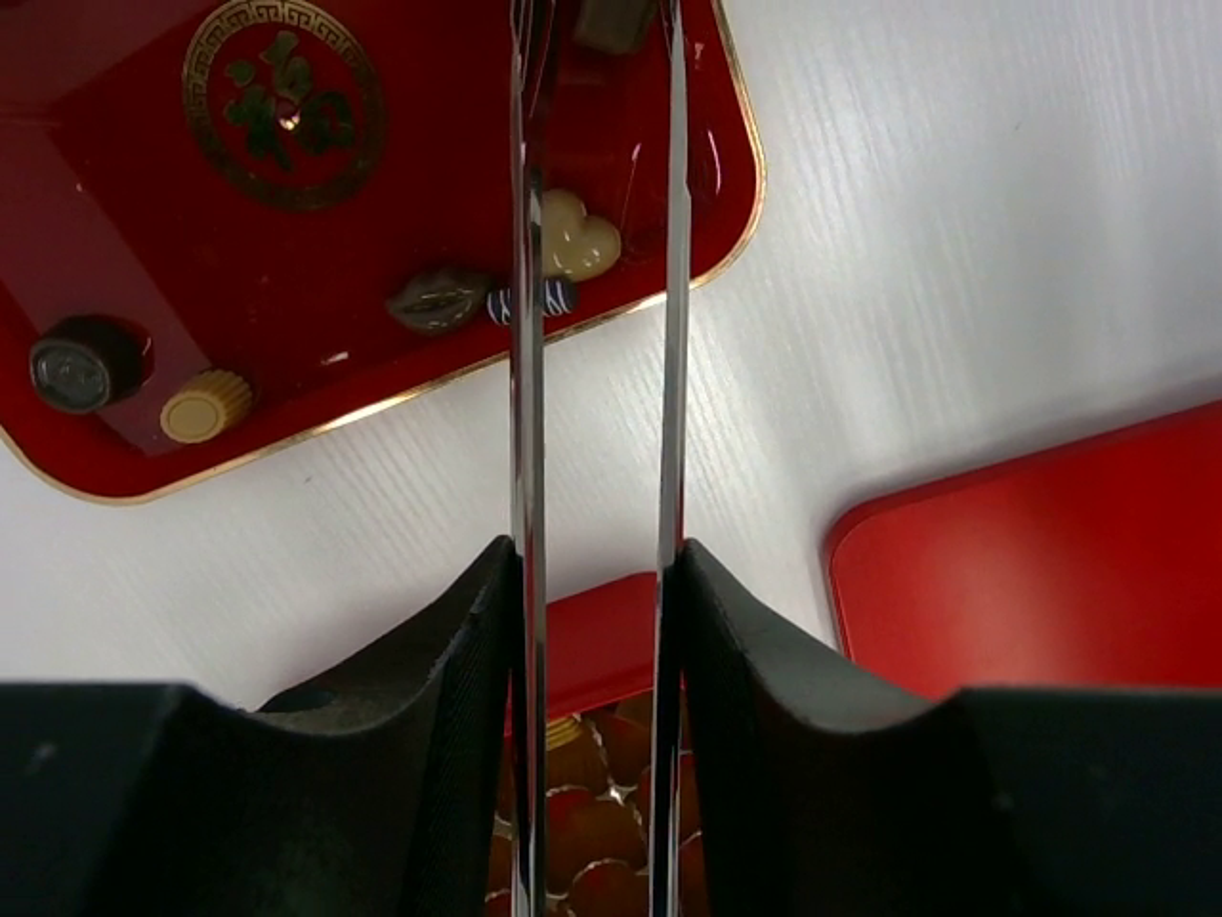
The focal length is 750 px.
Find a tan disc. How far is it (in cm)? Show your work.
Location: (214, 402)
Endpoints: (169, 435), (242, 380)
Size in the image = √((242 - 169)² + (435 - 380)²) = 91 px
True size ≈ 2.7 cm
Depth = focal length · true size / size in the image = 750 · 2.7 / 91 = 22.3 cm
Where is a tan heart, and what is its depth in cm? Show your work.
Location: (579, 239)
Endpoints: (581, 201), (581, 281)
Size in the image = 281 - 201 = 80 px
True size ≈ 2.3 cm
Depth = focal length · true size / size in the image = 750 · 2.3 / 80 = 21.6 cm
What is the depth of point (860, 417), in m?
0.258
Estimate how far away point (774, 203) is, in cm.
22.7
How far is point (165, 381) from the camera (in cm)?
23.9
